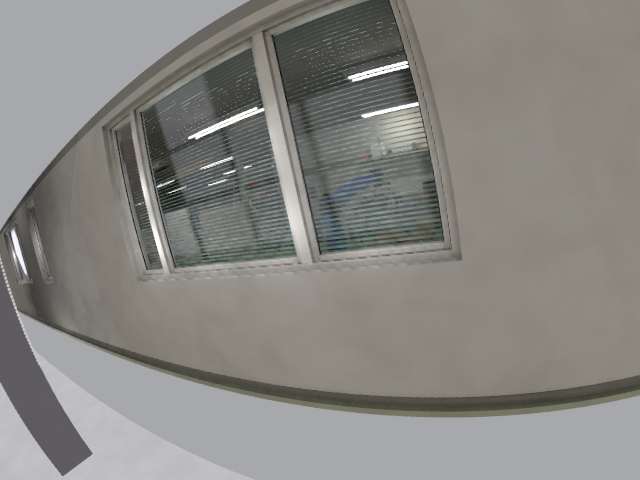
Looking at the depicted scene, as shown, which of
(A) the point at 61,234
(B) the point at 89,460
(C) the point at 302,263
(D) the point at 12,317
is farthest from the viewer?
(A) the point at 61,234

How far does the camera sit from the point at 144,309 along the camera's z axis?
8.468 ft

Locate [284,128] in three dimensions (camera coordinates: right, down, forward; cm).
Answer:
(-19.1, -60.0, 163.3)

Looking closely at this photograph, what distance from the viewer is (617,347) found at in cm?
108.0

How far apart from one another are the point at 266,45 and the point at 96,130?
1.910 meters

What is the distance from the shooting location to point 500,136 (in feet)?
3.783

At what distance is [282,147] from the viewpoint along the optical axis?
164.3cm

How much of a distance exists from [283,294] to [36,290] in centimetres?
636.9

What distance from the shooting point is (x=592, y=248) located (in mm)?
1074

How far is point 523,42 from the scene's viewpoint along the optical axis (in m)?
0.983

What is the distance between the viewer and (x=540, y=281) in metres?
1.221

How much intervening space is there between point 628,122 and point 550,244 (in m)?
0.700

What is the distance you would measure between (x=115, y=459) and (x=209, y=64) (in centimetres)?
405.7

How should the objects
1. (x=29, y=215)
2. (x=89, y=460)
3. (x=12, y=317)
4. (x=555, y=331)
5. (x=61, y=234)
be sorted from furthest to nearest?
(x=29, y=215) → (x=61, y=234) → (x=89, y=460) → (x=12, y=317) → (x=555, y=331)

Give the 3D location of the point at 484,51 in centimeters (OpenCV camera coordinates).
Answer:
(70.7, -81.0, 107.2)

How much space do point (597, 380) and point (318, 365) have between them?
1.702 m

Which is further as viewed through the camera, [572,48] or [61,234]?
[61,234]

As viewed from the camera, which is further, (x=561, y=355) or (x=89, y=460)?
(x=89, y=460)

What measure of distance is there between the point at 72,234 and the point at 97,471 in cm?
279.5

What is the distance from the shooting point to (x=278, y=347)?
1.970 meters

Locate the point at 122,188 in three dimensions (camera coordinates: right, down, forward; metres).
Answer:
(-1.734, -0.452, 2.396)

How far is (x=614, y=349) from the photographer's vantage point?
1.090 m

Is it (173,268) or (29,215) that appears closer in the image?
(173,268)
